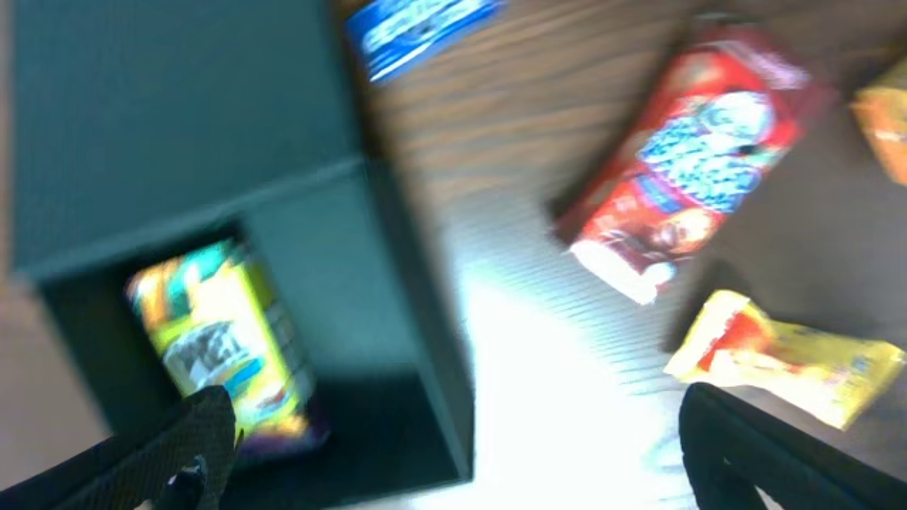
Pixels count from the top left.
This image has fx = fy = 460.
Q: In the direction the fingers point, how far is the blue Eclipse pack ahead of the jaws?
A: 8.3 inches
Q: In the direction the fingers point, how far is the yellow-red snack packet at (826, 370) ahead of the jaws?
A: 5.8 inches
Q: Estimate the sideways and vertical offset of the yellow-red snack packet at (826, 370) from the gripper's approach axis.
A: 8.9 inches right and 4.2 inches down
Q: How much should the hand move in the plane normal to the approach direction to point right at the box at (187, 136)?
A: 5.4 inches left and 1.1 inches up
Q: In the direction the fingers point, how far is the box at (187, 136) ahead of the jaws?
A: 6.7 inches
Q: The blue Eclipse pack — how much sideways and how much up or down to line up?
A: 1.1 inches left and 3.1 inches up
